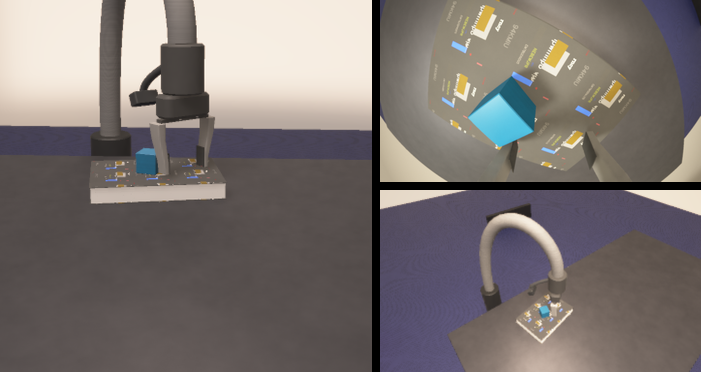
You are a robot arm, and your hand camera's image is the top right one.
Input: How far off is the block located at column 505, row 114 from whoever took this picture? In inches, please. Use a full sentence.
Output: The camera sees the block located at column 505, row 114 at a depth of 3.1 in.
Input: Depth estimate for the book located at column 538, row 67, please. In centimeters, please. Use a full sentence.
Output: The camera sees the book located at column 538, row 67 at a depth of 10.1 cm.
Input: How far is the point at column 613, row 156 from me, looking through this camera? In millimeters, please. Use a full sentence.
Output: Looking through the camera, the point at column 613, row 156 is about 196 mm away.
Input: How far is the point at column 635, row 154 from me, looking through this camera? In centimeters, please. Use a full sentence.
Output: The z-distance from the camera to the point at column 635, row 154 is 20.1 cm.
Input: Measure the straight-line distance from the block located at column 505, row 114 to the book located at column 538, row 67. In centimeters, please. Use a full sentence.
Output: distance from the block located at column 505, row 114 to the book located at column 538, row 67 is roughly 4.6 cm
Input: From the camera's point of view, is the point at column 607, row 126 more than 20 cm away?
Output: Nope.
